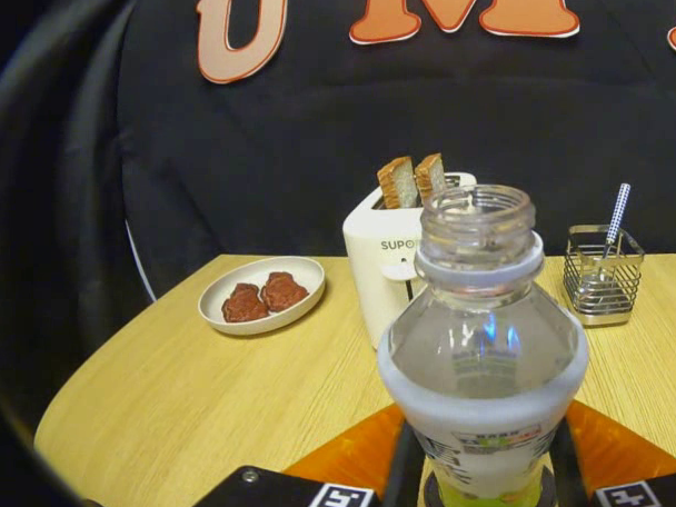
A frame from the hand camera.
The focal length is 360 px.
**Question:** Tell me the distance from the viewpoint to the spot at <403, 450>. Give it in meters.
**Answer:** 0.103 m or so.

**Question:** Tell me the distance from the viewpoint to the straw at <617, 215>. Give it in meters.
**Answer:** 0.325 m or so.

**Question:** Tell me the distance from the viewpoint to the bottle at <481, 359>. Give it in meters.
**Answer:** 0.079 m or so.

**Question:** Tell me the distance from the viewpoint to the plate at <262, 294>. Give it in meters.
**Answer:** 0.525 m or so.

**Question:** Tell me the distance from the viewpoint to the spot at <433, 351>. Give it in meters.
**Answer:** 0.087 m or so.

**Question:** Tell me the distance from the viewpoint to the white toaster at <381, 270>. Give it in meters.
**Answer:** 0.306 m or so.

